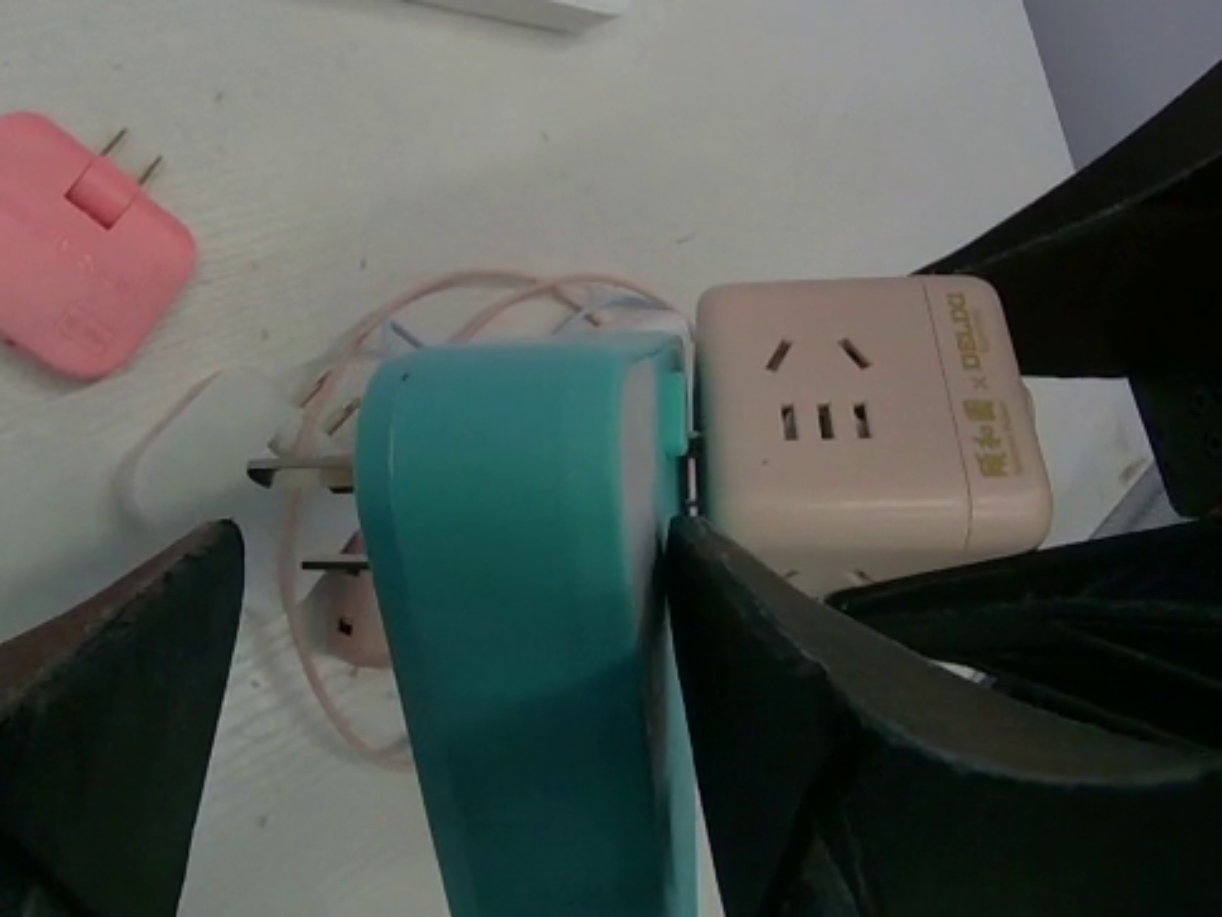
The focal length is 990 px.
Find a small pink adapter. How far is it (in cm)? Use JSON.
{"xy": [36, 233], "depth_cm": 25.9}
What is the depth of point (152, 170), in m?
0.291
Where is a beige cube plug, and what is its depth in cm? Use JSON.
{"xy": [873, 452], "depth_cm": 16.8}
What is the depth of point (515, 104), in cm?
38.3
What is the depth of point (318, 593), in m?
0.308
